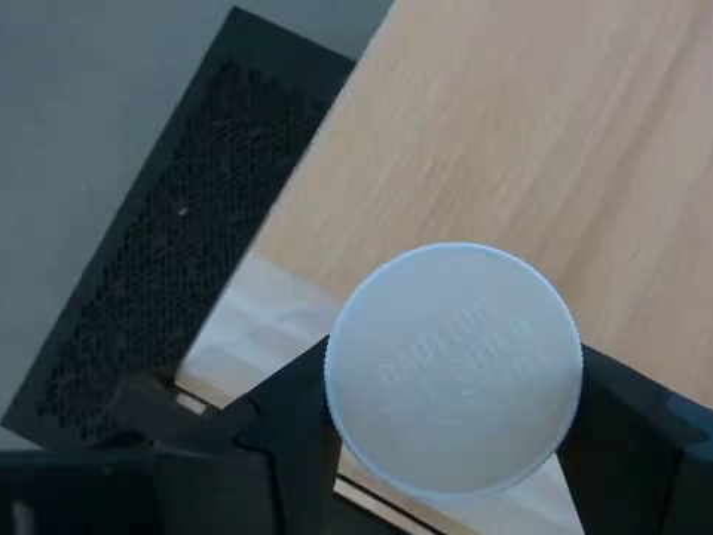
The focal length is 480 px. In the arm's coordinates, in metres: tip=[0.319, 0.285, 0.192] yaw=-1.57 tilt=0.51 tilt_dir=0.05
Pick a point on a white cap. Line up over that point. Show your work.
White cap: at (453, 369)
Spot straight below the gripper: (439, 356)
Gap right in the image ≈ 0.000 m
Gap up in the image ≈ -0.001 m
Image right, in the arm's axes = (cos(yaw), sin(yaw)) = (cos(-1.57), sin(-1.57)) = (0.001, -1.000)
Image up, in the arm's axes = (-sin(yaw), cos(yaw)) = (1.000, 0.001)
Move = gap right × image right + gap up × image up = 0.000 × (0.001, -1.000) + (-0.001) × (1.000, 0.001) = (-0.001, 0.000) m
Target = tip + move = (0.319, 0.285) + (-0.001, 0.000) = (0.318, 0.285) m
Length of the move = √((-0.001)² + 0.000²) = 0.001 m
Lined up already (within 0.02 m)? 0.001 < 0.02, so yes
